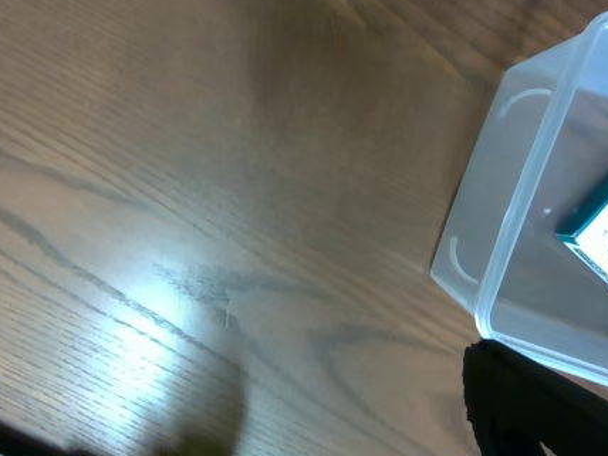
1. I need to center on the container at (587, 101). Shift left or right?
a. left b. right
b
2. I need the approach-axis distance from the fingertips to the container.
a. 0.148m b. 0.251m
b
